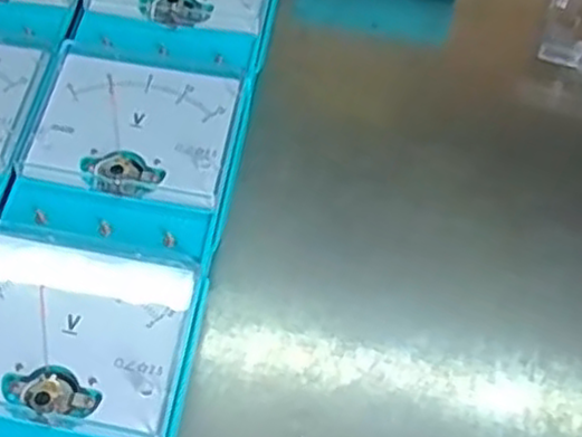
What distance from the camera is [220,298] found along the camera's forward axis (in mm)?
370

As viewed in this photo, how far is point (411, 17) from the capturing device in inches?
19.79

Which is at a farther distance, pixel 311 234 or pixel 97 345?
pixel 311 234

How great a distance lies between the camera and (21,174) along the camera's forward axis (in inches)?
14.35

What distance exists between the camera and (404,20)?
1.640 feet

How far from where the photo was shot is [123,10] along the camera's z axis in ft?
1.418

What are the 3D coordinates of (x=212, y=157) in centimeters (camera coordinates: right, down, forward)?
(-3.8, -2.9, 38.0)

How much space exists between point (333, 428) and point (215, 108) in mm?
164

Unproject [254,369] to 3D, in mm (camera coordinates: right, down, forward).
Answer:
(-17, 69, 356)

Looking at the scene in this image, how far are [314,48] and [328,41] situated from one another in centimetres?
1.2

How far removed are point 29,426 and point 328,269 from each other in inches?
6.47

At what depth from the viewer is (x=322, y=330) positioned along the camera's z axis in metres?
0.373

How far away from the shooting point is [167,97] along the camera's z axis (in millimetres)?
398

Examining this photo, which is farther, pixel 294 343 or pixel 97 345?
pixel 294 343

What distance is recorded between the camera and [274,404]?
0.348 m

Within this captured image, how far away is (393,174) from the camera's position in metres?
0.433

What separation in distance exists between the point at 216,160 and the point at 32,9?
146 millimetres

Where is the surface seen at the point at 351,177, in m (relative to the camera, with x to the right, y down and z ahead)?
(0.030, -0.021, 0.425)

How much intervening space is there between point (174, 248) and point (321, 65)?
0.165 metres

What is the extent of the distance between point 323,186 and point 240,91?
0.065m
